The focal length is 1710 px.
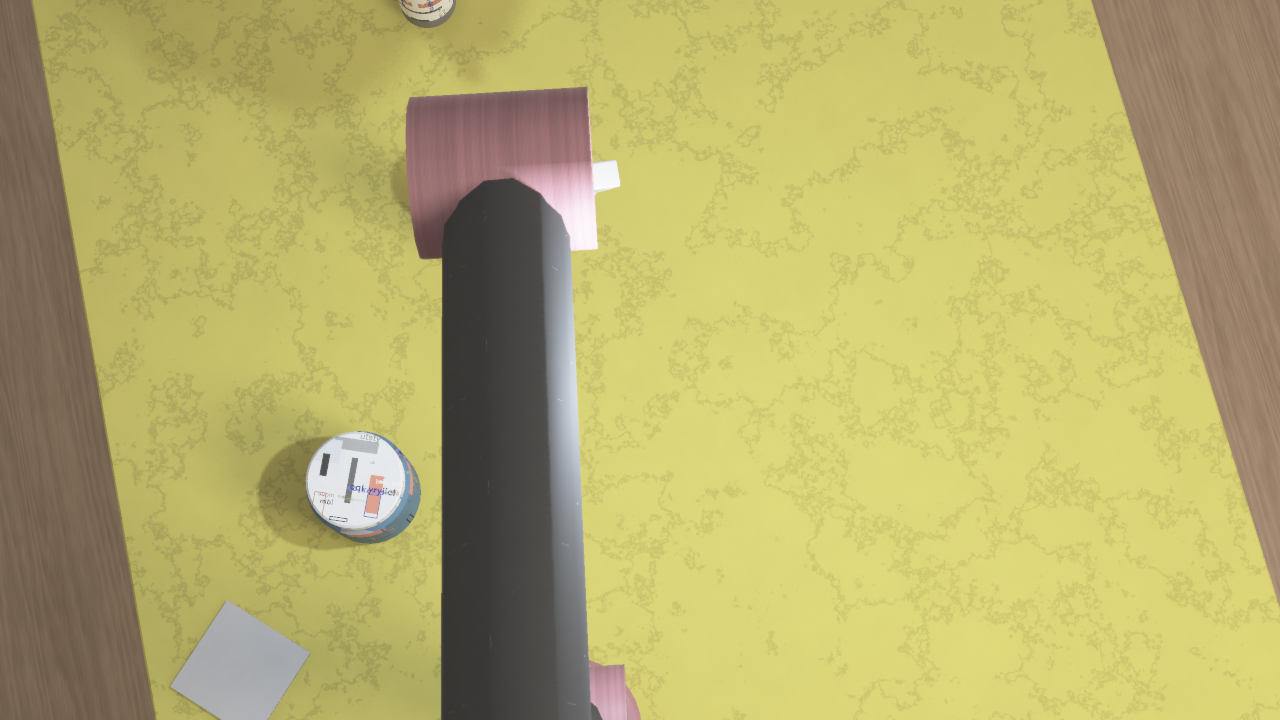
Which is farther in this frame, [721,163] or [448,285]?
[721,163]

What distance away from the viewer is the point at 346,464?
138.3 cm

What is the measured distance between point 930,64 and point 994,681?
1.814 feet

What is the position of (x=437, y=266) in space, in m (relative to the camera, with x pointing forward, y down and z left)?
(1.516, -0.083, 0.180)

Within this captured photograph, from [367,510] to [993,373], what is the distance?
1.814 feet

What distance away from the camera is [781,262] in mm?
1516

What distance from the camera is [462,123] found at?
3.005 feet

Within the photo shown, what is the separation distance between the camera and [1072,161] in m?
1.536

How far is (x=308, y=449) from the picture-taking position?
58.32 inches

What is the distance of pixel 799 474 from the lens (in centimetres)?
147.7

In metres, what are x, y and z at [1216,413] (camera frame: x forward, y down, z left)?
(1.488, 0.047, -0.502)

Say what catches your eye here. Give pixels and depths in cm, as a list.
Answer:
- jar (363,487): 138.0 cm

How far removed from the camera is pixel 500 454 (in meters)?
0.827

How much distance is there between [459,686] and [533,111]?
317 mm

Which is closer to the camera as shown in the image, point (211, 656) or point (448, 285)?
point (448, 285)

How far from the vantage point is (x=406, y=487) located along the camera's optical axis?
139.7 centimetres

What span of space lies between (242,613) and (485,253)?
675 mm

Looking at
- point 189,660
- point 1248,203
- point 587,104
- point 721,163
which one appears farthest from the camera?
point 1248,203
